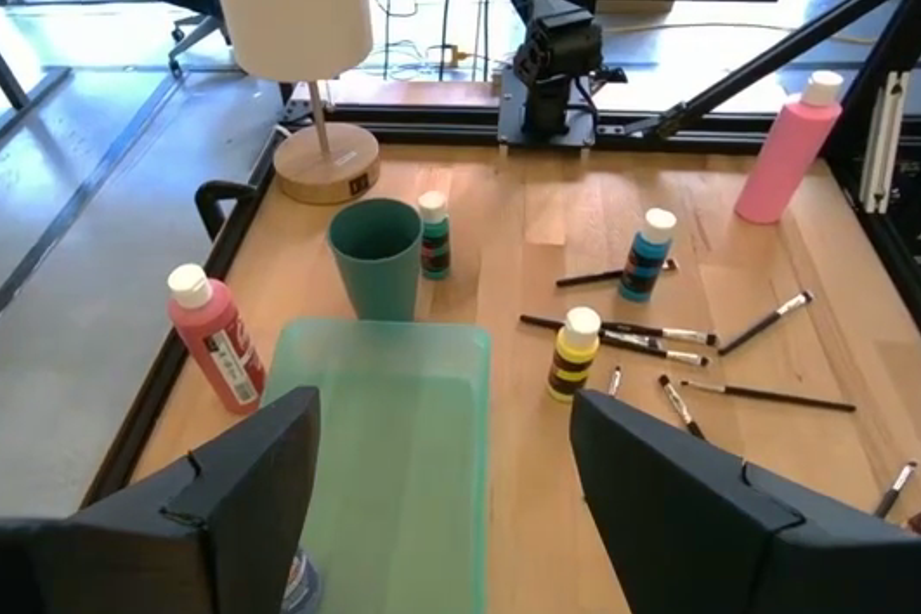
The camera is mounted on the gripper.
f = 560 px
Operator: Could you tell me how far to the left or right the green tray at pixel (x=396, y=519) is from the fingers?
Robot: Left 0.8 centimeters.
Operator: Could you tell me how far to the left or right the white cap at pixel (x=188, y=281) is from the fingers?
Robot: Left 16.3 centimeters.
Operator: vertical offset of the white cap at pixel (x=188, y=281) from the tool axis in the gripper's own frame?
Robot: Down 6.4 centimeters.
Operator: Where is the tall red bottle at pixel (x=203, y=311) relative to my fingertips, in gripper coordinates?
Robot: Left 15.6 centimeters, then down 9.0 centimeters, then forward 30.9 centimeters.
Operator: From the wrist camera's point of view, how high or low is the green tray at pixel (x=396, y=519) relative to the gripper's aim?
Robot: Down 25.7 centimeters.
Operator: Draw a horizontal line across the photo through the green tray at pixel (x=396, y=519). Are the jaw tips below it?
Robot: No.
